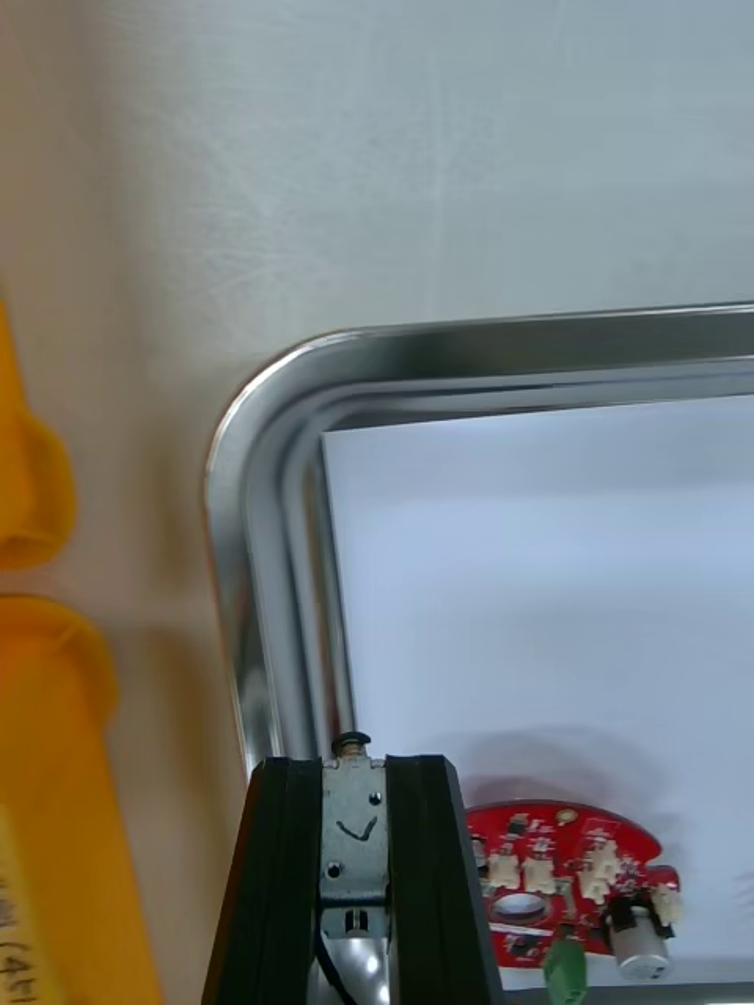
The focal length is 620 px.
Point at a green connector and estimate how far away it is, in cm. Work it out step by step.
Pixel: (564, 968)
Endpoints: (544, 972), (586, 972)
Span in the image = 586 − 544 = 42 px
True span ≈ 1.5 cm
Distance = focal length × true span ÷ span in the image = 620 × 1.5 ÷ 42 = 22.1 cm
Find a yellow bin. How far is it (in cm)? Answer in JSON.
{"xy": [69, 899], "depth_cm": 15.4}
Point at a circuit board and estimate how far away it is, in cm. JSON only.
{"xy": [534, 877], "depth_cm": 18.5}
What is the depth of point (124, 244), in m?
0.16
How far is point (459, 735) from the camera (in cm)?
19.1
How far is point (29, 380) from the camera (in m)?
0.17
